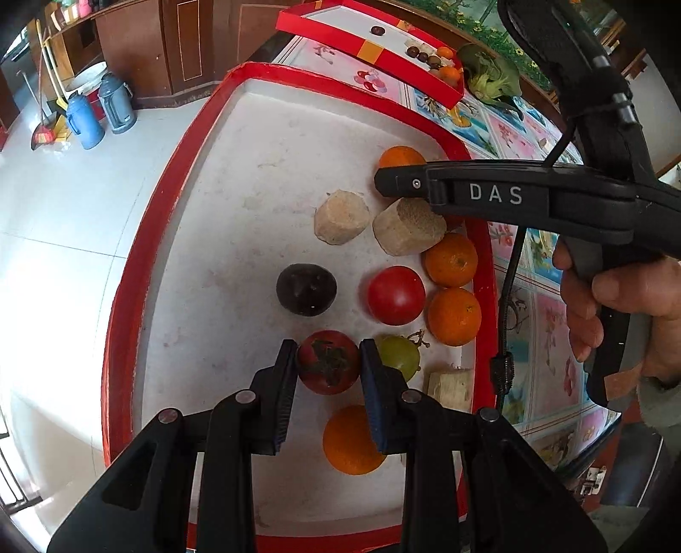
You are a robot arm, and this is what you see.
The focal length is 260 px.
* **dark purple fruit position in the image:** (307,289)
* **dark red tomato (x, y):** (326,362)
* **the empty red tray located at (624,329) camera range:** not found
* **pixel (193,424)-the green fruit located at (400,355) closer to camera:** pixel (193,424)
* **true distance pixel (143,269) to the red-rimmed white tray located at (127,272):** 1cm
